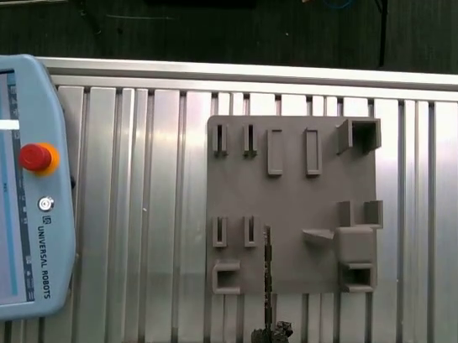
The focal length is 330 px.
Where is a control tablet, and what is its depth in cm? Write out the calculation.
Location: (52, 251)
Edge pixels: (27, 55), (27, 317)
Apparent span = 317 - 55 = 262 px
Physical span: about 29.0 cm
Depth = focal length * physical span / apparent span = 330 * 29.0 / 262 = 36.5 cm
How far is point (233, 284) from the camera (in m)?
0.377
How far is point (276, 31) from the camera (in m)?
1.238
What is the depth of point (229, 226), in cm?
40.2
